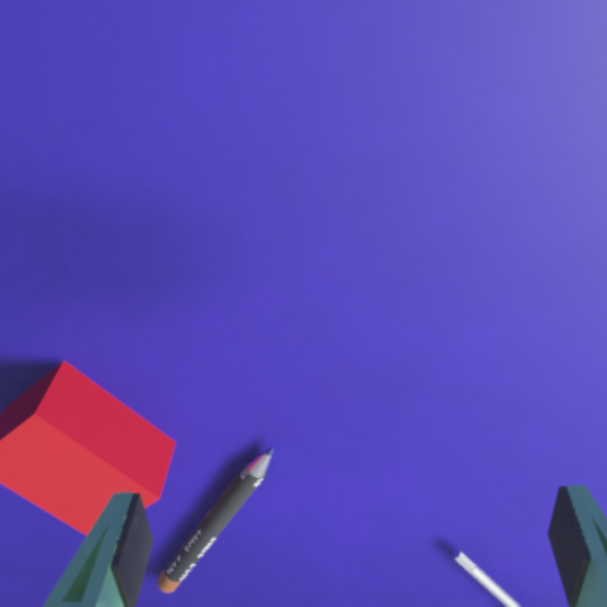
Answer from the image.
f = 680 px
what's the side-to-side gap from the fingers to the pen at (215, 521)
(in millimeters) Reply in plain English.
46 mm left to line up with the pen at (215, 521).
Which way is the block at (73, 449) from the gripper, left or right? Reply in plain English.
The block at (73, 449)? left.
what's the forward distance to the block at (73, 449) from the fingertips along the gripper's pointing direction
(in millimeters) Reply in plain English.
About 57 mm, forward only.
